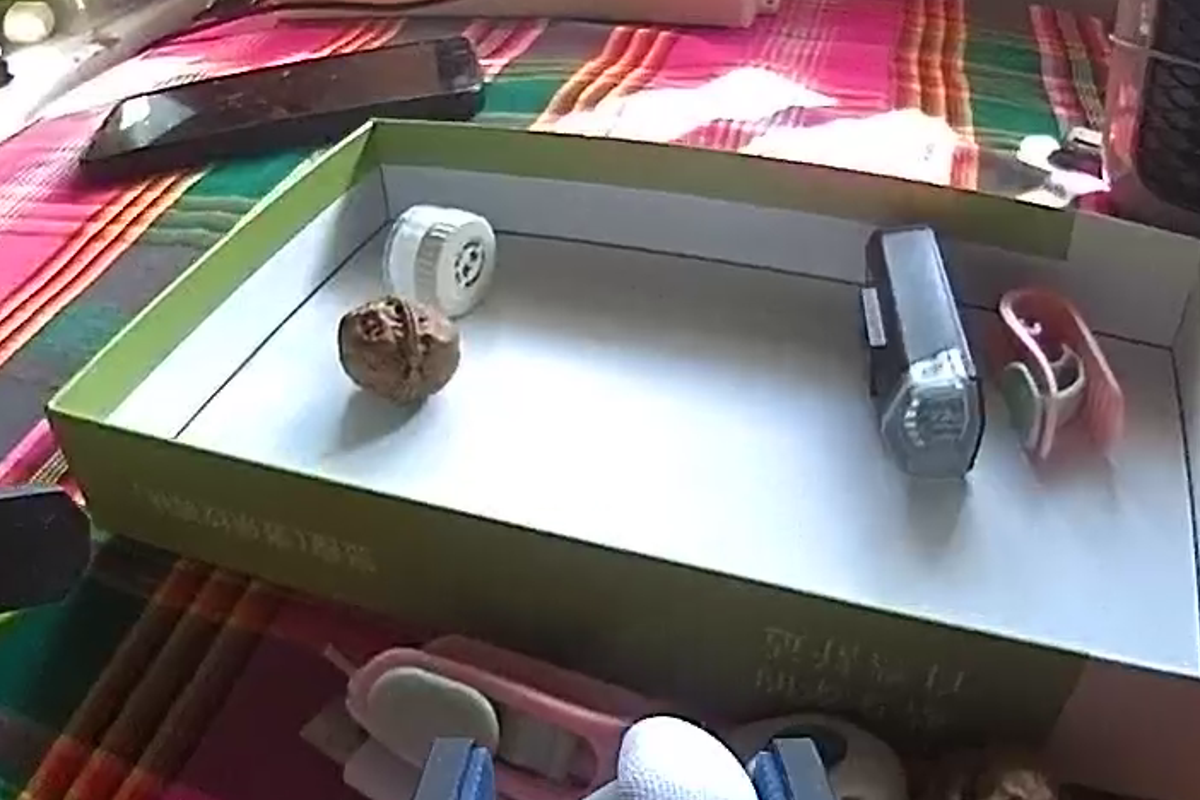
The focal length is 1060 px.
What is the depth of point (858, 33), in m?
0.45
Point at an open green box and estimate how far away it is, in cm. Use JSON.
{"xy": [619, 564], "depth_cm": 16.6}
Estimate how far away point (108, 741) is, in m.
0.19
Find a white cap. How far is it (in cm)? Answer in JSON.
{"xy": [438, 250], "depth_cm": 25.8}
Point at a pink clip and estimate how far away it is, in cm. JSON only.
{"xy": [1053, 370], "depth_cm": 23.2}
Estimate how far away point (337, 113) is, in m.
0.36
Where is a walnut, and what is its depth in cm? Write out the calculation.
Location: (397, 347)
Endpoints: (339, 324), (452, 377)
Apparent span = sqrt((452 - 339)**2 + (377 - 324)**2) = 125 px
Real span ~ 2.9 cm
Depth = focal length * real span / apparent span = 1060 * 2.9 / 125 = 24.6 cm
